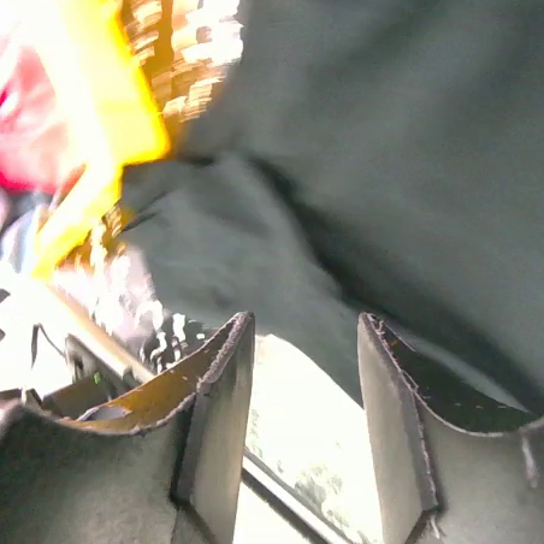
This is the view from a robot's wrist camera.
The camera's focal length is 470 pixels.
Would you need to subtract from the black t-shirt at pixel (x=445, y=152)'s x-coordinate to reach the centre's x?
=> yes
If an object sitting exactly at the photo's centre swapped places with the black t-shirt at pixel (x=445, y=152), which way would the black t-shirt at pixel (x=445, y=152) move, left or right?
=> left
